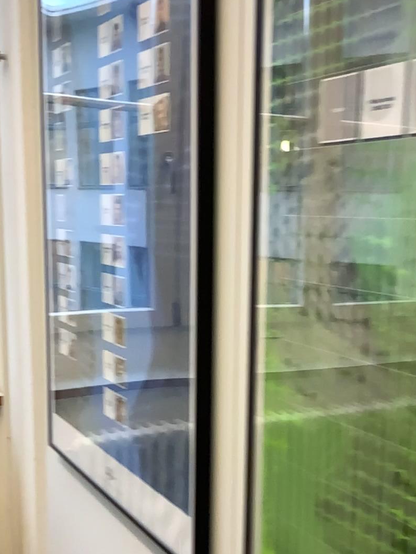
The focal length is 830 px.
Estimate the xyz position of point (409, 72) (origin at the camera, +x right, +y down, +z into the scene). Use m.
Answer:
(0.21, -0.21, 0.88)

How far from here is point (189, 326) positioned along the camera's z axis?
4.63ft

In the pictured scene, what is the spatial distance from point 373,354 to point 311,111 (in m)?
0.33

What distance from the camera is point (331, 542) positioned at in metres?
1.03

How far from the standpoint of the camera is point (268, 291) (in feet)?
3.74

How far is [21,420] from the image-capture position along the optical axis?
2.37 meters

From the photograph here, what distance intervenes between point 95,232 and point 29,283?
0.45m

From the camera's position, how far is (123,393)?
1684 mm

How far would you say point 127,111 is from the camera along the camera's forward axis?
64.6 inches

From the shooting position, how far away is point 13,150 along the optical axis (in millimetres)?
2173

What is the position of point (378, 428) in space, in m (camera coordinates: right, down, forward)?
(0.20, 0.17, 0.94)

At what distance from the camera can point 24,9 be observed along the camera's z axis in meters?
2.19

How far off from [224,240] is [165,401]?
1.15 feet

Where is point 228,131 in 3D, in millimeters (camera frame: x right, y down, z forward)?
(32, -221, 1287)

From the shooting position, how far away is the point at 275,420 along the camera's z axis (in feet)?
3.75
